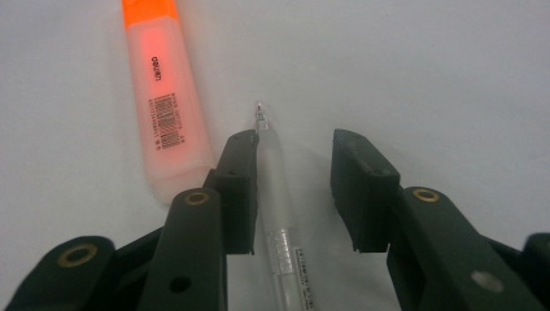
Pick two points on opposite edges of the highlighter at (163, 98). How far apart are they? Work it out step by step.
True size ~ 2.3 cm
Edges: (136, 103), (195, 94)
Apparent size = sqrt((195 - 136)**2 + (103 - 94)**2) = 60 px
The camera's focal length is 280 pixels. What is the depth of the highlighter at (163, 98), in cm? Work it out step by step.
Distance from the camera = focal length * true size / apparent size = 280 * 2.3 / 60 = 10.7 cm
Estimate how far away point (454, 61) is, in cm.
13.4
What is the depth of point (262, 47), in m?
0.14
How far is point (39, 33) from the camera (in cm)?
14.5
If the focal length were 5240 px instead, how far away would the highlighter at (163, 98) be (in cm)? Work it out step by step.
Distance from the camera = focal length * true size / apparent size = 5240 * 2.3 / 60 = 200.9 cm
